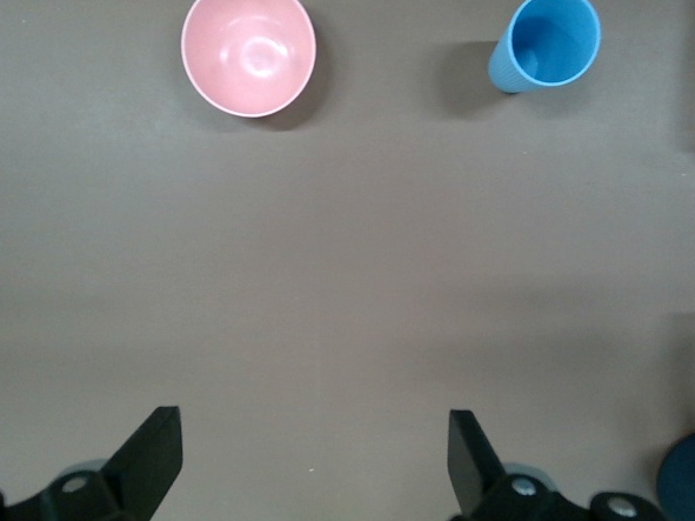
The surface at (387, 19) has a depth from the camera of 497 millimetres.
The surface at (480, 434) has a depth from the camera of 130 millimetres.
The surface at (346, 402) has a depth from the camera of 575 millimetres.
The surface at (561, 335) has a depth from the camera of 556 millimetres.
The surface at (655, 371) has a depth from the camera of 563 millimetres.
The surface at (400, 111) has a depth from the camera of 514 millimetres.
